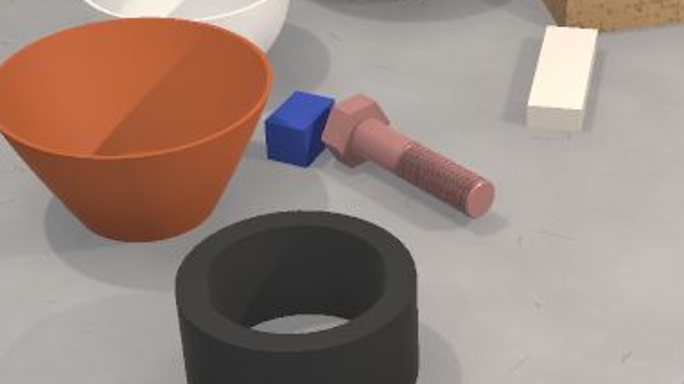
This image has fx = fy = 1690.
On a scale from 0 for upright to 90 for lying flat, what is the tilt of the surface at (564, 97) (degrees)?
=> 90
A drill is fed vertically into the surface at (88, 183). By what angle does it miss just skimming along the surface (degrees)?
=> 25
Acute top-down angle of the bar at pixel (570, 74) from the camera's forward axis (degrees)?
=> 14
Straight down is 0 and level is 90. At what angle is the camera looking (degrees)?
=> 57
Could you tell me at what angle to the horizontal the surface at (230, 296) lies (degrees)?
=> 90
